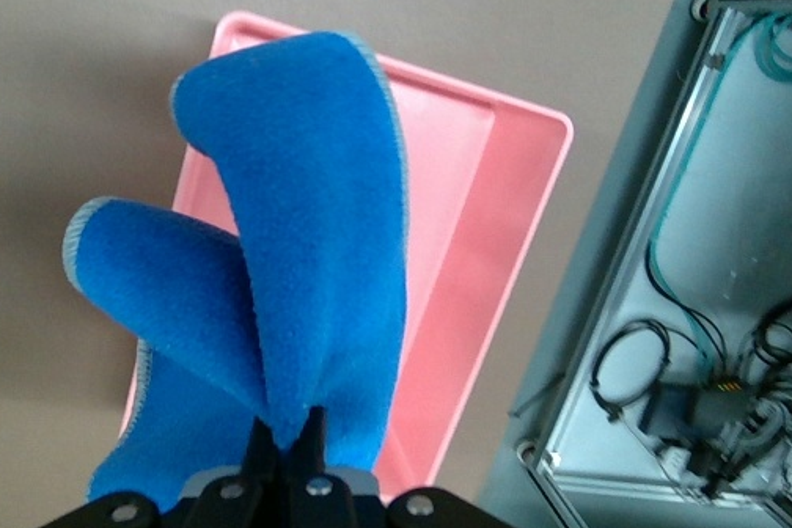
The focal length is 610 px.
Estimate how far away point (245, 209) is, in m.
0.166
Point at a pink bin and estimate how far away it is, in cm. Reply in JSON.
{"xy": [487, 150], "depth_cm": 49.4}
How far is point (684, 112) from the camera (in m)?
1.208
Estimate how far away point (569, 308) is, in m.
1.355
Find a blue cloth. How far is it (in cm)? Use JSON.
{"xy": [271, 322], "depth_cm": 15.8}
